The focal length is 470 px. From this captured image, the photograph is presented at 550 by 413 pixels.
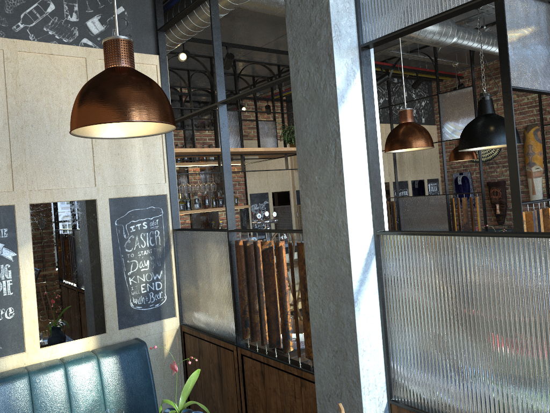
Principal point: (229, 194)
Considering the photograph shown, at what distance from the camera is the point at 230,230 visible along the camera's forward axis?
2436 mm

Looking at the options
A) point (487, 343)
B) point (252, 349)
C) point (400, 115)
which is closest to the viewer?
point (487, 343)

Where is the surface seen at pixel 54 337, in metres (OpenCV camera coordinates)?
(-0.94, 0.77, 2.55)

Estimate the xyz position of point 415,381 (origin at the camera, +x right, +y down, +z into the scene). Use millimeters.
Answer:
(626, 628, 1590)

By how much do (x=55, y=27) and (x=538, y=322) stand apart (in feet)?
8.59

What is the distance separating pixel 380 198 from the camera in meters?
1.70

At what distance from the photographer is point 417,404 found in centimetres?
159

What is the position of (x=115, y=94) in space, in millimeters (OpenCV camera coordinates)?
(-362, -314, 1496)

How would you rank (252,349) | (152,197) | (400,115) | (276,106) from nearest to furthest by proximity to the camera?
(252,349), (152,197), (400,115), (276,106)

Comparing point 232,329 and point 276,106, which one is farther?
point 276,106

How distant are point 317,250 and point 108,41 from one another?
105cm

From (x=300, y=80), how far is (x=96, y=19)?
5.24 feet

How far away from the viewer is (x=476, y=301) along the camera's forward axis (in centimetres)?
140

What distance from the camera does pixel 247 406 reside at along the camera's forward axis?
2418mm

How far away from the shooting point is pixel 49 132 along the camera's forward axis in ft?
8.51

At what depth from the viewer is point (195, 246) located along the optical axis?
2769 mm

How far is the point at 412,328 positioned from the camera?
1.59 metres

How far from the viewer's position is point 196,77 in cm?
664

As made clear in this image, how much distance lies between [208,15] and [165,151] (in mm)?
1115

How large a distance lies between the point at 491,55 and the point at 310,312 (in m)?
6.47

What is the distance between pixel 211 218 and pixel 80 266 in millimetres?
4688

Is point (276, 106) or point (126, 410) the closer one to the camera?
point (126, 410)

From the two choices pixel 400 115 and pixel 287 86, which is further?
pixel 287 86
